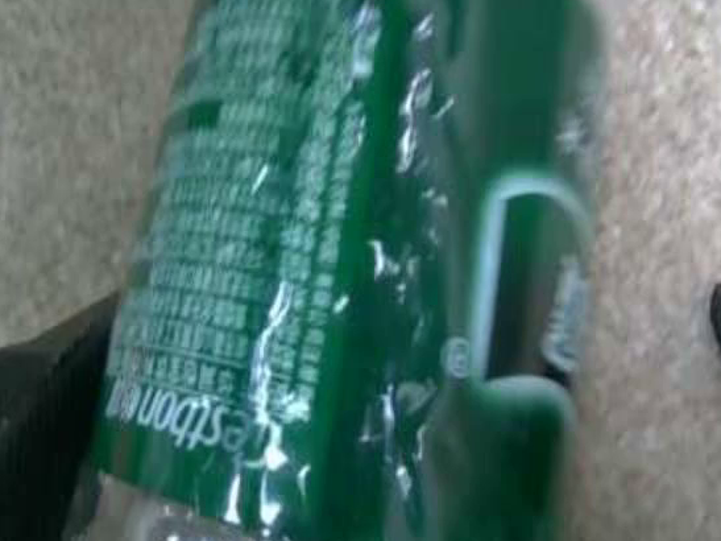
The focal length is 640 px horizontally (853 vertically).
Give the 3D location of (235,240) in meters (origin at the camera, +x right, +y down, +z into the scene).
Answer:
(-0.017, -0.003, 0.088)

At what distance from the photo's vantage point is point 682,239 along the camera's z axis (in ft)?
0.418

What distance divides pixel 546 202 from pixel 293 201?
0.124 ft

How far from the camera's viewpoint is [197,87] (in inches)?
3.84

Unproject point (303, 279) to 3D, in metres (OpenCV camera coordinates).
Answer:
(-0.007, 0.001, 0.084)

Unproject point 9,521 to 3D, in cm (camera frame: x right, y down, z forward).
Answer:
(-4.4, 2.4, 8.1)

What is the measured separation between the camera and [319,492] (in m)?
0.080

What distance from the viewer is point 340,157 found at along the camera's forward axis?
0.086 m

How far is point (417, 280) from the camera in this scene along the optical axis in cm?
8.6

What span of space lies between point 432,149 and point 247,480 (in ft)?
0.134

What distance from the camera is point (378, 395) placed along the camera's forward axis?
0.084 metres

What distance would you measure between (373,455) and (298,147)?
32mm

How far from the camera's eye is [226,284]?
0.087 metres

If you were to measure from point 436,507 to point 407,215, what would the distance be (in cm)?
2.9

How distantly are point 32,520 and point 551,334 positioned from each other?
75 millimetres

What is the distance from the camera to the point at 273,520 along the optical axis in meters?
0.080

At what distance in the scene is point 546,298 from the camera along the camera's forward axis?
95 millimetres
